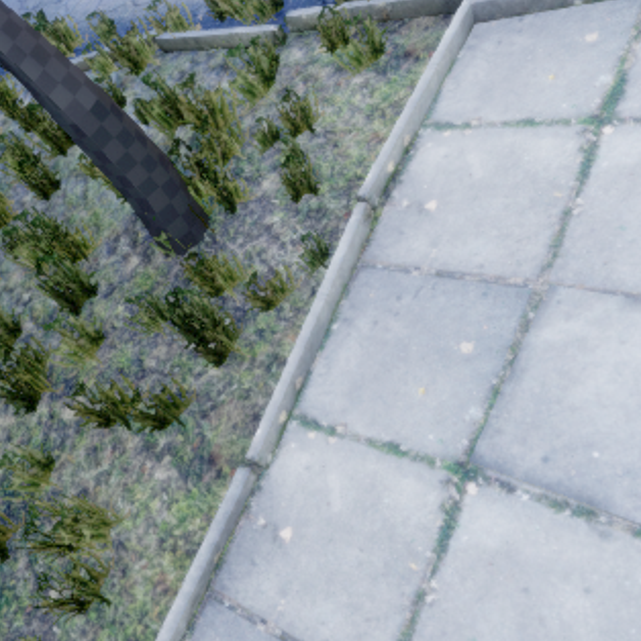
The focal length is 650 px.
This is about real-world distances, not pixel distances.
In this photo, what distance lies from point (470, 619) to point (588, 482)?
73 cm

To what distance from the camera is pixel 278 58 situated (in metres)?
5.22

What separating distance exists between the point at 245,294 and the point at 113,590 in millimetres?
1835

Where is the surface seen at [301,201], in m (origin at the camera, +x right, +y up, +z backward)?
(-0.16, 0.78, -4.37)

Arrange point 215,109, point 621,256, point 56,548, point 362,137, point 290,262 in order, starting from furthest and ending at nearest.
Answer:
point 215,109 > point 362,137 > point 290,262 > point 56,548 > point 621,256

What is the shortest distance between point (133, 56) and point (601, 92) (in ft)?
13.5

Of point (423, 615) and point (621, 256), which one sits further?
point (621, 256)

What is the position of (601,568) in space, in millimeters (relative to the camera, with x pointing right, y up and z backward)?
(1048, -959, -2669)

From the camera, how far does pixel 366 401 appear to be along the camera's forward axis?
11.3ft

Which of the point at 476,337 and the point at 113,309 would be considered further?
the point at 113,309

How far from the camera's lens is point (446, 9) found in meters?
4.64

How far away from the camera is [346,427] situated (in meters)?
3.40

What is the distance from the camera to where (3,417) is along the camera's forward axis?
4.56 meters

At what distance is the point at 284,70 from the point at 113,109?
1.77 meters

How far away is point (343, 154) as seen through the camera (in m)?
4.42

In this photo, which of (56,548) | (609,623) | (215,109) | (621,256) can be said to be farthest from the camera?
(215,109)

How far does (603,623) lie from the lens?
2572mm

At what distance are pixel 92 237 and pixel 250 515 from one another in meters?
2.78

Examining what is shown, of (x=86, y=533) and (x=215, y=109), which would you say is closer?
(x=86, y=533)

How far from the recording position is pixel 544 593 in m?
2.69

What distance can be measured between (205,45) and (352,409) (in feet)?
12.8

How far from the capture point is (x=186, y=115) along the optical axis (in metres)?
4.99

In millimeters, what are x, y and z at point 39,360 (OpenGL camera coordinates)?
(-2102, -296, -4587)
